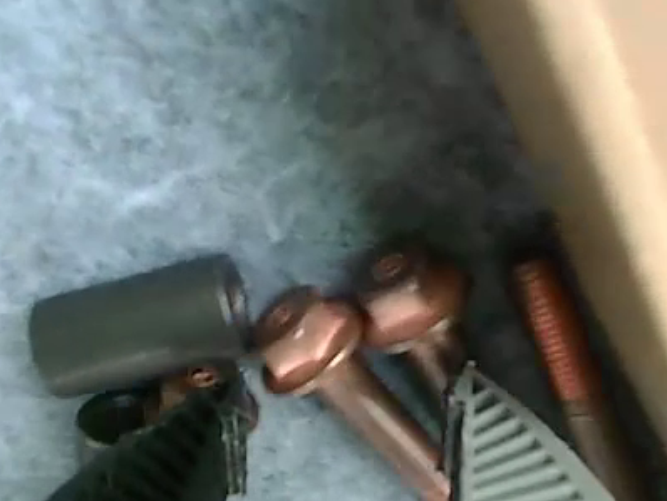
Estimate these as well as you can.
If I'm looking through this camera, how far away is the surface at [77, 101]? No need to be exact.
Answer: 12 cm.
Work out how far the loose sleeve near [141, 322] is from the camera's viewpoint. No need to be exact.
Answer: 12 cm.
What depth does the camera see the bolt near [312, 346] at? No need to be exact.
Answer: 12 cm.
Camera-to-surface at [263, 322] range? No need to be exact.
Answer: 13 cm.
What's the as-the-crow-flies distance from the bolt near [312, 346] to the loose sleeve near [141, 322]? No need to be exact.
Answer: 3 cm.
